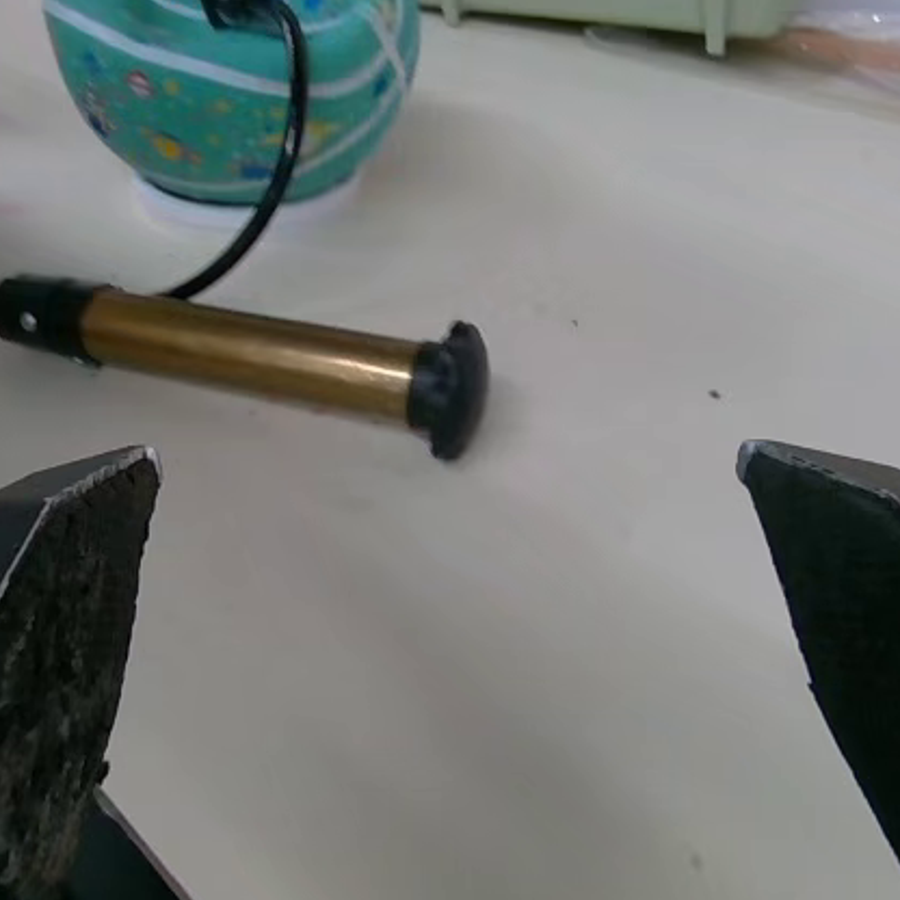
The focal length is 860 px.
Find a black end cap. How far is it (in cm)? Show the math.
Location: (448, 386)
Endpoints: (437, 456), (459, 324)
Size in the image = sqrt((459 - 437)^2 + (456 - 324)^2) = 134 px
Physical size: about 4.6 cm
Depth = focal length * physical size / size in the image = 860 * 4.6 / 134 = 29.5 cm
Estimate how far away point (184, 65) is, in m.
0.35
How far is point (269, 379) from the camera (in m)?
0.30
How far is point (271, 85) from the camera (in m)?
0.35
